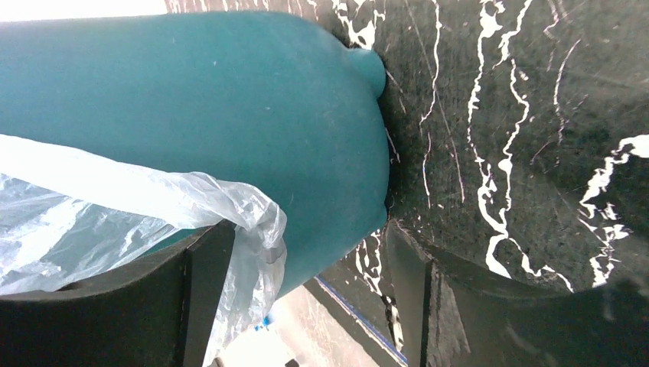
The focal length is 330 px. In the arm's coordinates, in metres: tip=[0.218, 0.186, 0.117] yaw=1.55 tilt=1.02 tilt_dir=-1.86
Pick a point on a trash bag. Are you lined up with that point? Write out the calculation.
Trash bag: pixel (84, 212)
Spot straight below the gripper: (459, 159)
Error right in the image ≈ -0.040 m
Error up in the image ≈ 0.016 m, ignoring height (the point only appears below the landing spot because of the viewpoint)
Image right, in the arm's axes = (cos(yaw), sin(yaw)) = (cos(1.55), sin(1.55)) = (0.021, 1.000)
Image up, in the arm's axes = (-sin(yaw), cos(yaw)) = (-1.000, 0.021)
Move = error right × image right + error up × image up = -0.040 × (0.021, 1.000) + 0.016 × (-1.000, 0.021) = (-0.017, -0.040) m
Target = tip + move = (0.218, 0.186) + (-0.017, -0.040) = (0.201, 0.146) m
Distance to move = √((-0.017)² + (-0.040)²) = 0.043 m
Lined up (within 0.02 m)? 0.043 ≥ 0.02, so no
